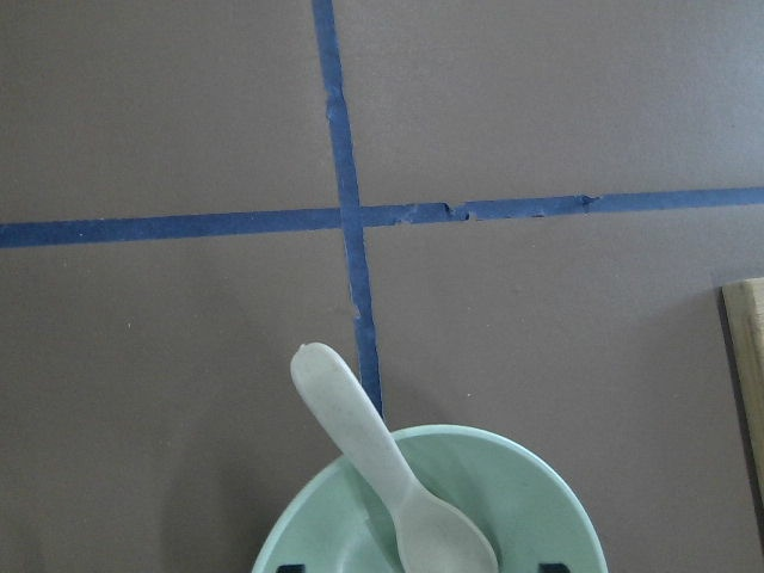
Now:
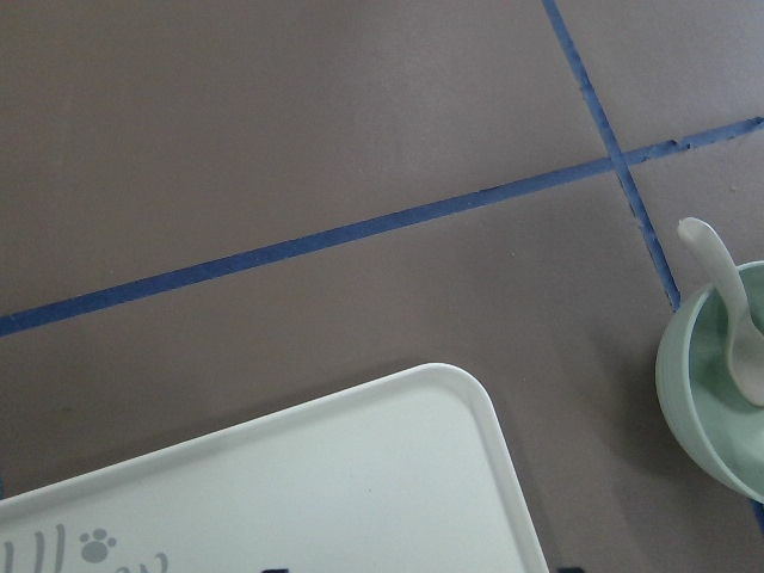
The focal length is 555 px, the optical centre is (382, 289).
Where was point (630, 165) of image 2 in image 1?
[368, 226]
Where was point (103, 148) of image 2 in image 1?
out of view
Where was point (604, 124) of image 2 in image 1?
[346, 161]
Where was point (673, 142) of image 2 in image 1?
[446, 207]
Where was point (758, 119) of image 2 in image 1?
[585, 199]
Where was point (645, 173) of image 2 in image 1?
[387, 242]
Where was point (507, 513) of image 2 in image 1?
out of view
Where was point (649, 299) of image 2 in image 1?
hidden
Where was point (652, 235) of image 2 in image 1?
[369, 335]
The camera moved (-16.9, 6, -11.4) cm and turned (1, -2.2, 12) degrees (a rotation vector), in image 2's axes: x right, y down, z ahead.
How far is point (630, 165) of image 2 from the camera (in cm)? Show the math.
Same point in image 1: (368, 226)
Lens distortion: small
With the camera's turn undone = (368, 226) rotated by (-1, 2.2, -12) degrees = (377, 238)
Parallax in x = 377 - 630 = -253 px
Pixels from centre = 377 - 382 = -5 px
Depth = (focal length * move right - pixels from centre * move ahead) / parallax = (555 * (-16.9) - (-5) * (-11.4)) / (-253) = (-9379.5 - 57) / (-253) = -9436.5 / (-253) = 37.3 cm
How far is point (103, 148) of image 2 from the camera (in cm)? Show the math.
Same point in image 1: out of view, so can't triangulate
Estimated depth ~ 31.0 cm
